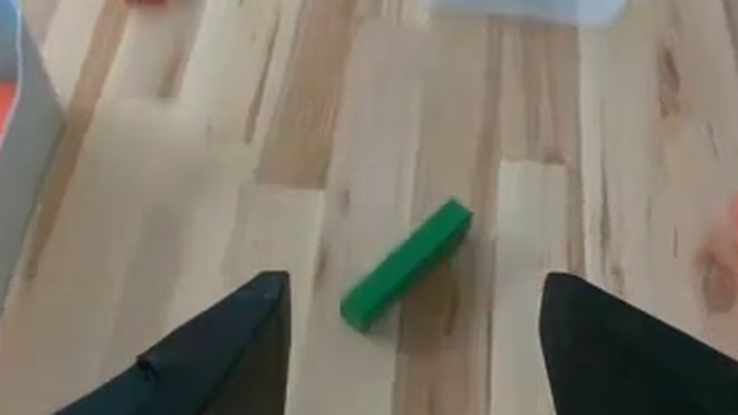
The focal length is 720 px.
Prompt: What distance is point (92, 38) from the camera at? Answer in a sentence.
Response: It's roughly 41.3 cm from the lens.

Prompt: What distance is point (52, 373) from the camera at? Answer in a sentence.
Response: It's roughly 32.5 cm from the lens.

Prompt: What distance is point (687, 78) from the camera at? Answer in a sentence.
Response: It's roughly 40.5 cm from the lens.

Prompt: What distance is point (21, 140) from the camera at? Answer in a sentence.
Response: It's roughly 33.8 cm from the lens.

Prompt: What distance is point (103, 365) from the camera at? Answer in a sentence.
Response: It's roughly 32.7 cm from the lens.

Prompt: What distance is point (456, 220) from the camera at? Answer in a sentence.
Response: It's roughly 33.6 cm from the lens.

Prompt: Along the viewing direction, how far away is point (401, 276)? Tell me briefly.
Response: About 32.5 cm.

